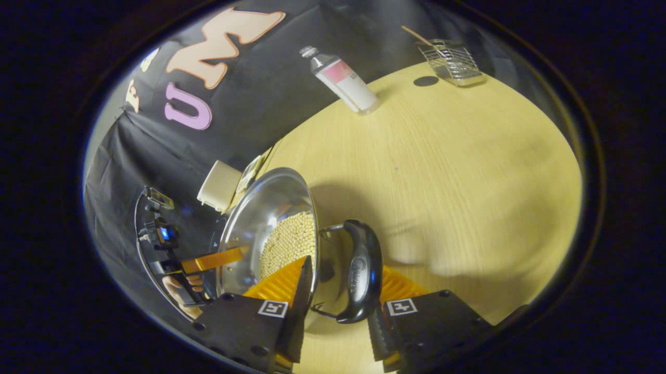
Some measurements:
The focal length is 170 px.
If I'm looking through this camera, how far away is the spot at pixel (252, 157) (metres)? From the viewpoint of this photo, the spot at pixel (252, 157) is 0.697 m away.
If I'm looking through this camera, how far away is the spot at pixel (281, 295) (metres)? From the viewpoint of this photo, the spot at pixel (281, 295) is 0.077 m away.
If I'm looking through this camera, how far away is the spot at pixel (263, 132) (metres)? From the viewpoint of this photo, the spot at pixel (263, 132) is 0.558 m away.
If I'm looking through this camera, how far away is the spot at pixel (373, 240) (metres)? From the viewpoint of this photo, the spot at pixel (373, 240) is 0.093 m away.
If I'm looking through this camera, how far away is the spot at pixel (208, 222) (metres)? From the viewpoint of this photo, the spot at pixel (208, 222) is 0.790 m away.
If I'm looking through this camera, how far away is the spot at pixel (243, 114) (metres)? From the viewpoint of this photo, the spot at pixel (243, 114) is 0.474 m away.
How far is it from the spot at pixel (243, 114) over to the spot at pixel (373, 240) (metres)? The spot at pixel (243, 114) and the spot at pixel (373, 240) sit about 0.620 m from each other.
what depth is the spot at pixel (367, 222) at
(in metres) As far as I can tell, the spot at pixel (367, 222) is 0.182 m from the camera.
